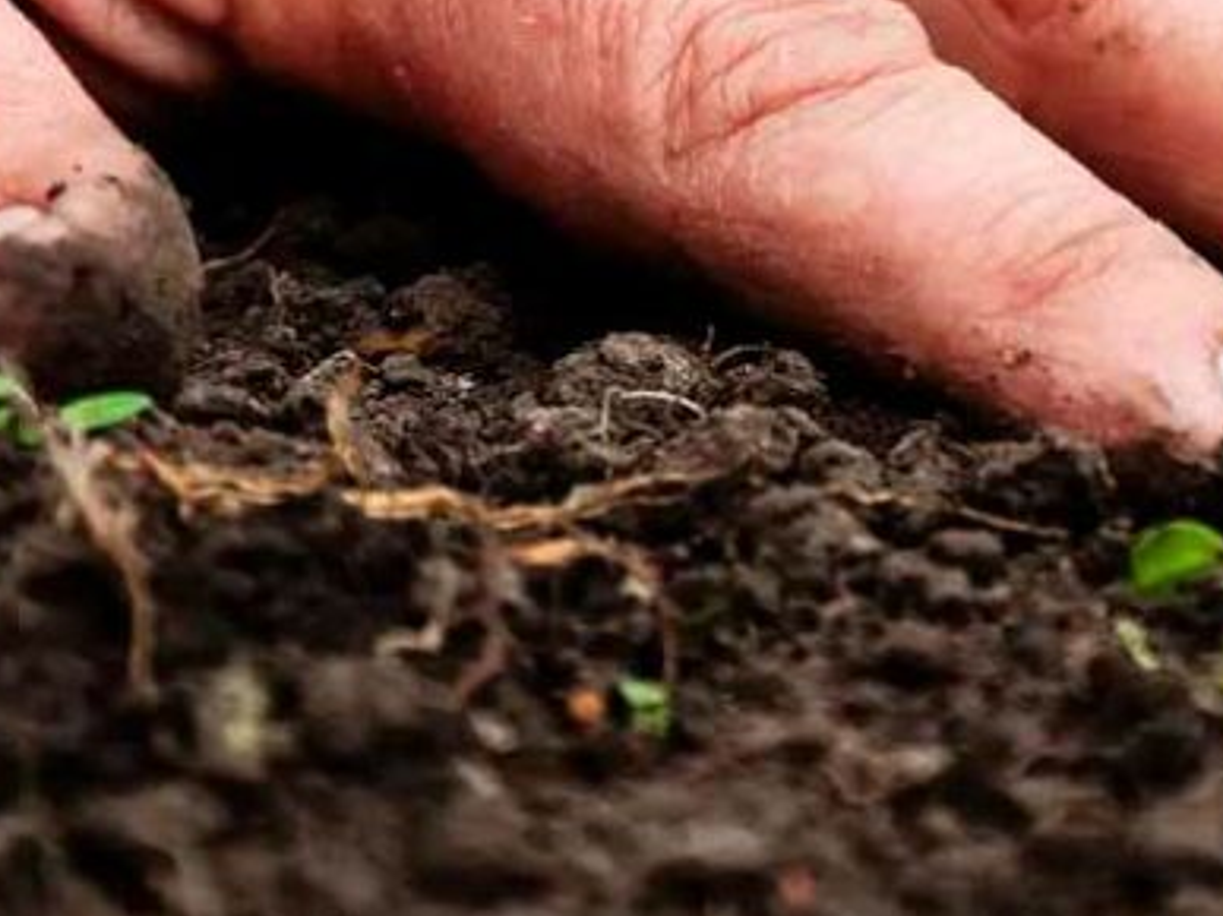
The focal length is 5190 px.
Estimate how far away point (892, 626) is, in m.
0.351
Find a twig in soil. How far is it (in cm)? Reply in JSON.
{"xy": [437, 506], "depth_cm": 35.3}
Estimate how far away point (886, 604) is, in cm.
35.5
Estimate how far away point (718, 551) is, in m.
0.357
